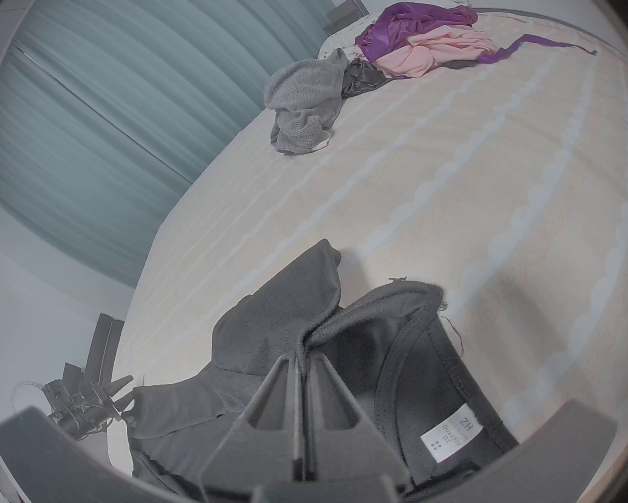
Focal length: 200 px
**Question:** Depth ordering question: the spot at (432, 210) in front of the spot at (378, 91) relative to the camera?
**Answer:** yes

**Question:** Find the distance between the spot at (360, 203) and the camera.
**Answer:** 19.2 cm from the camera.

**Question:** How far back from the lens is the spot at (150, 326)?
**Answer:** About 38.6 cm.

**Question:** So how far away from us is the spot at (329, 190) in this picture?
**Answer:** About 22.8 cm.

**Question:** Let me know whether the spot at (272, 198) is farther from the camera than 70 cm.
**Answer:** no

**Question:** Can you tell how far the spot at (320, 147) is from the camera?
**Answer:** About 29.3 cm.

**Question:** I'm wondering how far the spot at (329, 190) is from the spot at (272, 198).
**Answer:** About 11.0 cm apart.

